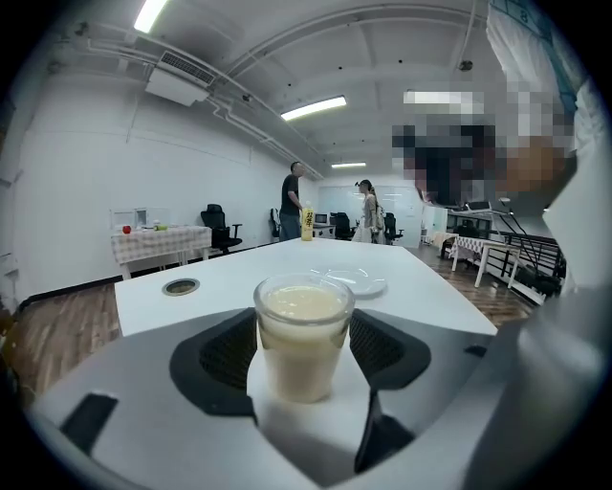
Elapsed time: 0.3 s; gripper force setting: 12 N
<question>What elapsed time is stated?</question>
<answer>The stated elapsed time is 0.3 s.</answer>
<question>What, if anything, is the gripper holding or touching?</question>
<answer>The gripper has a clear cup containing a pale, creamy liquid between its jaws.</answer>
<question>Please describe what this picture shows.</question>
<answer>The picture shows a wide-angle view from a gripper at a white table in a bright room, with a cup of pale liquid in the foreground and people, chairs and other tables in the background.</answer>
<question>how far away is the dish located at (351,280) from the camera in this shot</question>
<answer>1.0ft</answer>
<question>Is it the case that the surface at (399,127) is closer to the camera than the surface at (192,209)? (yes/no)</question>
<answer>No</answer>
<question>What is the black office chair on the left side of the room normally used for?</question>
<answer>Sitting at a desk.</answer>
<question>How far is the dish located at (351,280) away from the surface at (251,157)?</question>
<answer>12.6ft</answer>
